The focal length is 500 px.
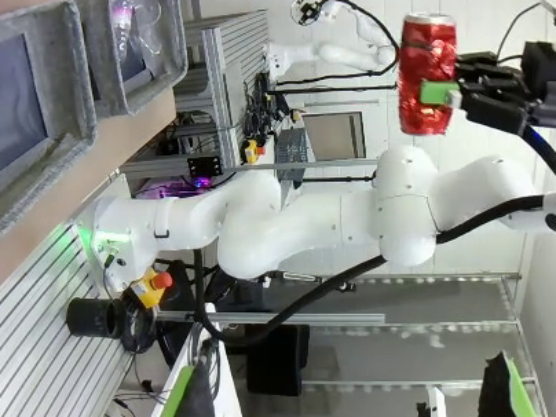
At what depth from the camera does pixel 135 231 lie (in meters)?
1.025

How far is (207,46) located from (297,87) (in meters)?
1.117

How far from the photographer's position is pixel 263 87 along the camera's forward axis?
2.555m

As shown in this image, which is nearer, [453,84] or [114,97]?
[453,84]

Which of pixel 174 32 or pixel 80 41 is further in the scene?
pixel 174 32

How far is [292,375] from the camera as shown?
265.1 centimetres

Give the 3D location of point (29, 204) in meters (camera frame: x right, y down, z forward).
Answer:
(-0.294, -0.009, 0.543)

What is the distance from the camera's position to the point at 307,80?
9.484 feet

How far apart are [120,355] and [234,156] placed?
1.191 m

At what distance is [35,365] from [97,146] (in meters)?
0.414

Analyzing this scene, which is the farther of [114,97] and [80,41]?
[114,97]

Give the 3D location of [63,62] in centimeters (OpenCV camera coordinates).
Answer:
(-30.6, -20.9, 65.0)

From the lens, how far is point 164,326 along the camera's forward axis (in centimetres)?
135.3

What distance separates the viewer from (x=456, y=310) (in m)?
3.784

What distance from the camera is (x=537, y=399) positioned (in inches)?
114.87

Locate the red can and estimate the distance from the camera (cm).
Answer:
(428, 73), 46.8 cm

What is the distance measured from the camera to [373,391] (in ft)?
10.834

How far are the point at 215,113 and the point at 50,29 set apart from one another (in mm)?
1433
